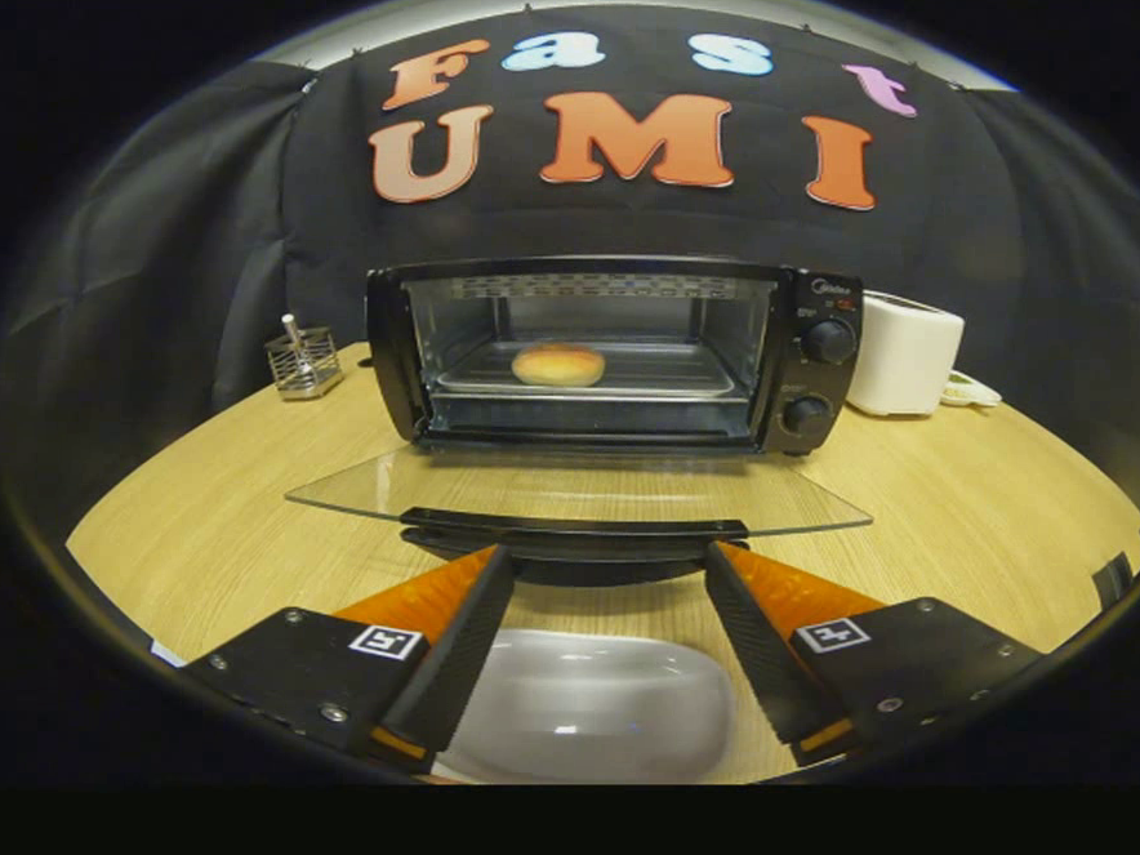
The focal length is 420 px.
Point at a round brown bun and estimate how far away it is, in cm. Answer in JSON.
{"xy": [562, 369], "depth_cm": 36.5}
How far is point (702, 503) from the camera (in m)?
0.31
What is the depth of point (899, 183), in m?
0.65
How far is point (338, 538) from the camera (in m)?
0.26
